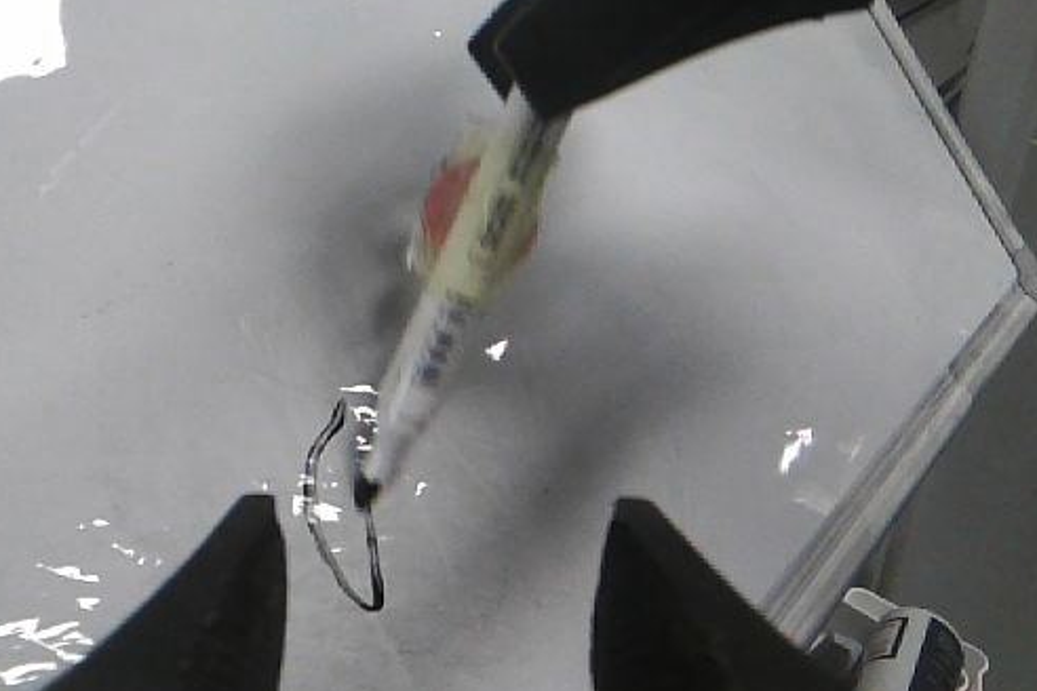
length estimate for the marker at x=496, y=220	10.2 cm
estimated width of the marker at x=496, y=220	1.4 cm
